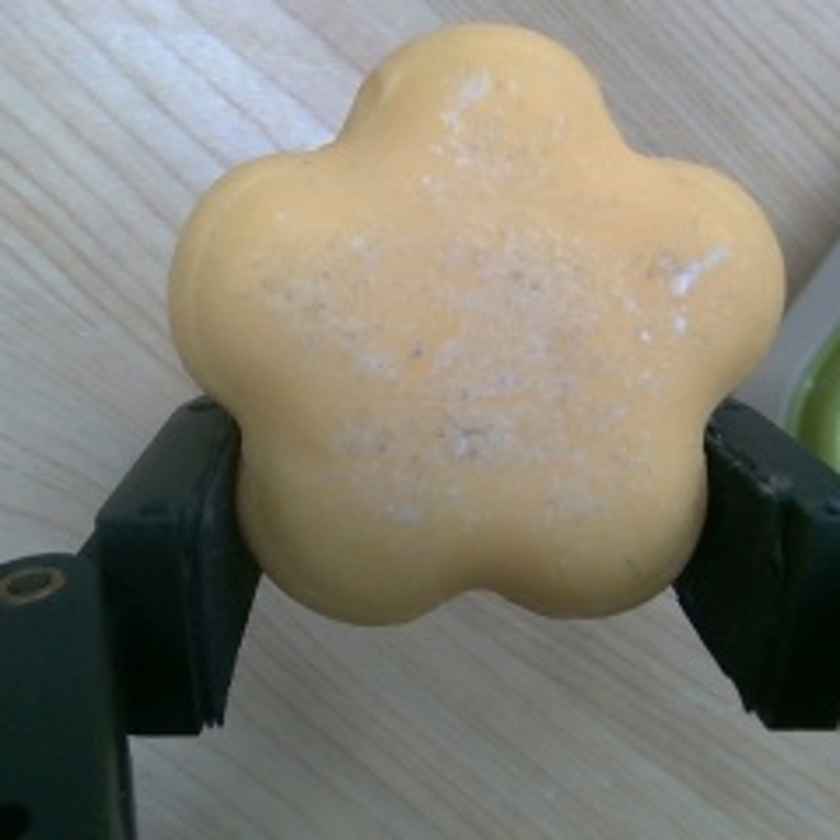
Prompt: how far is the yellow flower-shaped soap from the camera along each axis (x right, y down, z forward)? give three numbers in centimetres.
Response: (0.5, -0.9, 7.0)

